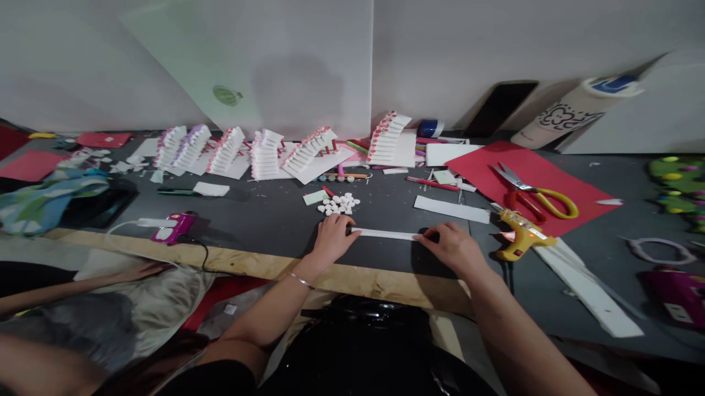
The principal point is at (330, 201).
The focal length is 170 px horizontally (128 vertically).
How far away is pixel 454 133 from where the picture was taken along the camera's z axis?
519 millimetres

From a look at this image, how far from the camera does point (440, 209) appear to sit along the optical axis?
0.409 metres

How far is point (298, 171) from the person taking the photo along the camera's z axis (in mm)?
489

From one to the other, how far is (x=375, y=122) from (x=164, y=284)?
3.114 feet

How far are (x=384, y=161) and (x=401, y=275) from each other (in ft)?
1.191

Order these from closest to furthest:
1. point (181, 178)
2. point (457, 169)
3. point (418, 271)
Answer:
point (418, 271)
point (457, 169)
point (181, 178)

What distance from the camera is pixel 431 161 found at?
473 millimetres

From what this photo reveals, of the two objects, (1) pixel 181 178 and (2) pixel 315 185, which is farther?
(1) pixel 181 178

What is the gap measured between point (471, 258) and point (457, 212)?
0.158 meters

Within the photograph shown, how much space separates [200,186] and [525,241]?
0.772 metres

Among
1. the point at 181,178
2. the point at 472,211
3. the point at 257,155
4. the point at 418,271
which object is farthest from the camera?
the point at 181,178

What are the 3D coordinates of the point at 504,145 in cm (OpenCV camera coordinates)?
(47.3, -20.1, 47.1)

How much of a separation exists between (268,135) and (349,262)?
0.495 meters

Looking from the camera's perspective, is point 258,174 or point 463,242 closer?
point 463,242

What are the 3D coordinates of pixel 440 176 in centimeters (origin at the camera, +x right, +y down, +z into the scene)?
(28.2, -8.5, 44.7)

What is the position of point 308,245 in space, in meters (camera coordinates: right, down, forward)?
(-0.052, 0.137, 0.406)

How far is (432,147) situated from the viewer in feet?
1.594

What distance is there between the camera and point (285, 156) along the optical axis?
54.7 cm

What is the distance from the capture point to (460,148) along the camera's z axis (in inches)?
18.88

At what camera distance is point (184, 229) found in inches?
17.98

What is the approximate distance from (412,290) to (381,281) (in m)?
0.060

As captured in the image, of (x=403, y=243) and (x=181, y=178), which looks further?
(x=181, y=178)

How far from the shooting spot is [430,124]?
0.481 metres
